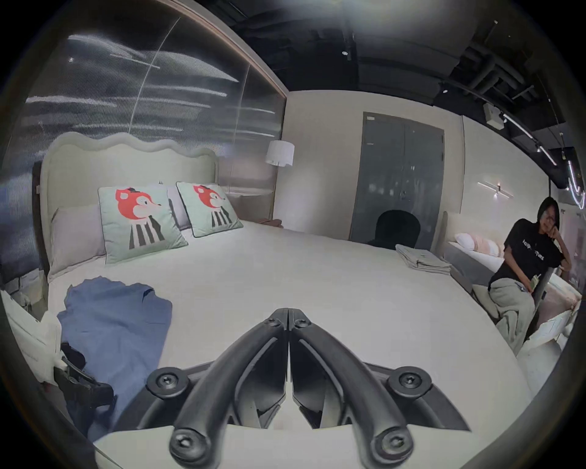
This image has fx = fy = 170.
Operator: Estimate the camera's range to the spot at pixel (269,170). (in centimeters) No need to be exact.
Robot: It's 268 cm away.
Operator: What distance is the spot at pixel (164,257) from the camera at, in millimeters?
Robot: Roughly 604 mm.
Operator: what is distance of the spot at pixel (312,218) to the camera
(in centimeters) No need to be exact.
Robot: The camera is 290 cm from the spot at pixel (312,218).
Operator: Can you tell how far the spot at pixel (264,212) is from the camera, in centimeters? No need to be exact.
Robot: 279 cm.
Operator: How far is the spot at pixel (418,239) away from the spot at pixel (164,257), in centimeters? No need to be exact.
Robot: That's roughly 317 cm.
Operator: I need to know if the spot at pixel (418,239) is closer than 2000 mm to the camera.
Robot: no
